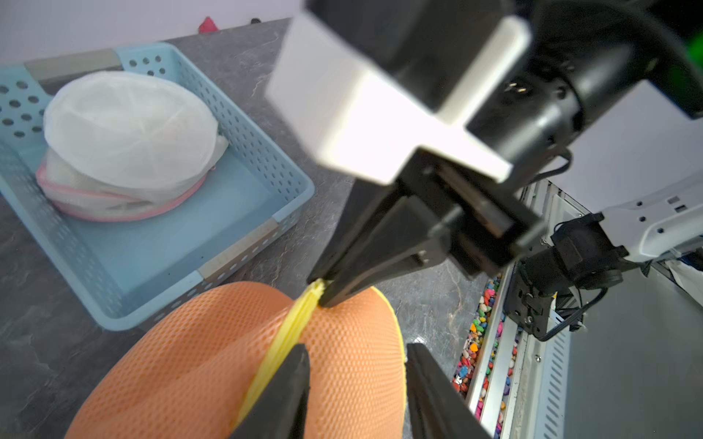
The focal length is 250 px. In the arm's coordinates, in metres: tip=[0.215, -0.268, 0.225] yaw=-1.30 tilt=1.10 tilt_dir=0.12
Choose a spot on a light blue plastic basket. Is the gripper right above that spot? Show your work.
Light blue plastic basket: at (133, 269)
Going straight down, the gripper lands at: (298, 384)
Gap right in the image: about -0.189 m
Gap up in the image: about 0.095 m
Image right, in the arm's axes = (cos(yaw), sin(yaw)) = (cos(-1.30), sin(-1.30)) = (0.267, -0.964)
Image up, in the arm's axes = (-sin(yaw), cos(yaw)) = (0.964, 0.267)
Move = gap right * image right + gap up * image up = -0.189 * (0.267, -0.964) + 0.095 * (0.964, 0.267) = (0.041, 0.208) m
New position = tip + move = (0.215, -0.268) + (0.041, 0.208) = (0.256, -0.060) m
Length of the move = sqrt(0.041^2 + 0.208^2) = 0.212 m
Lined up (within 0.02 m)? 0.212 >= 0.02, so no
